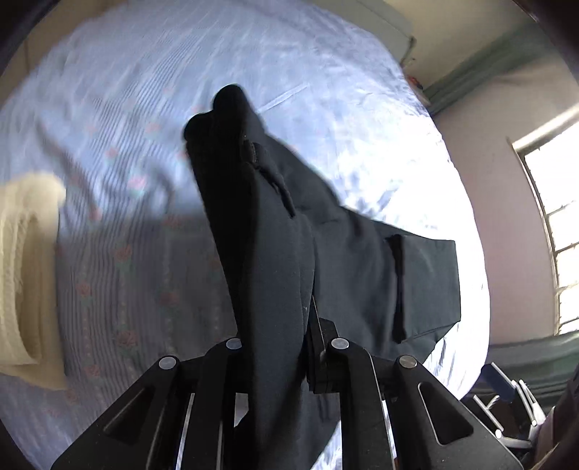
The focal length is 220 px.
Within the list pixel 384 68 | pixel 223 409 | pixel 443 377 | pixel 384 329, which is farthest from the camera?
pixel 384 68

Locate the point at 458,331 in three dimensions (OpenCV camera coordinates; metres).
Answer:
(0.471, 0.238, 0.443)

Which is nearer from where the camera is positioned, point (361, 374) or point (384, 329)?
point (361, 374)

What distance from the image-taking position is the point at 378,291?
323 millimetres

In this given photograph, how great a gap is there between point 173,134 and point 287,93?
251 millimetres

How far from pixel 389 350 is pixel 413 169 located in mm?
470

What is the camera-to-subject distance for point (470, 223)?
0.667 meters

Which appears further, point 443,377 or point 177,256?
point 443,377

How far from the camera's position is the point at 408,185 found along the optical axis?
46.9 centimetres

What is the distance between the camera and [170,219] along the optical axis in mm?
228

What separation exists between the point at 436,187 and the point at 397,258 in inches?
15.43

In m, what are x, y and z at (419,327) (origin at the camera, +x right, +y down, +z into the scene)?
(0.251, 0.157, 0.347)

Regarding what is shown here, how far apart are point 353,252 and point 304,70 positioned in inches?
18.60

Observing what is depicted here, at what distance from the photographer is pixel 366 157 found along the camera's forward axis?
0.417m

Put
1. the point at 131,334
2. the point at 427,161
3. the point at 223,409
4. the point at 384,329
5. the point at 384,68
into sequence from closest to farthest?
the point at 223,409
the point at 131,334
the point at 384,329
the point at 427,161
the point at 384,68

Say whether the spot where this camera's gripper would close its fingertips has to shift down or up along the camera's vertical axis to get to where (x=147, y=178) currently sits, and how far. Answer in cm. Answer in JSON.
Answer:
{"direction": "up", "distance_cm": 11.6}

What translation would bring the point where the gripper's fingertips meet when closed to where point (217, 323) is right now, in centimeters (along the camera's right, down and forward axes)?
(-7.4, 4.9, 8.8)

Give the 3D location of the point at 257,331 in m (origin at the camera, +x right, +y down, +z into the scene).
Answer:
(-0.011, 0.032, 0.078)

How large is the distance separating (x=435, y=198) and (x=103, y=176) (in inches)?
29.12

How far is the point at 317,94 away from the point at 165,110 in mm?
329

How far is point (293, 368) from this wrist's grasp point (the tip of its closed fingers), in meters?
0.055

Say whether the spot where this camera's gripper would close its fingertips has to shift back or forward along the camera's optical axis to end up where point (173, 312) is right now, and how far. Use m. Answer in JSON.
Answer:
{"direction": "forward", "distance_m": 0.074}

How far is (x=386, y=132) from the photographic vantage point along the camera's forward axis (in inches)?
19.95

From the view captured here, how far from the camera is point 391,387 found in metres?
0.062

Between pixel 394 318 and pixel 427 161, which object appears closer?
pixel 394 318

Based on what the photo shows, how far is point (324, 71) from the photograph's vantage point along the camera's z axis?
480mm

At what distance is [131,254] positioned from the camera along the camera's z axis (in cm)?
19.9
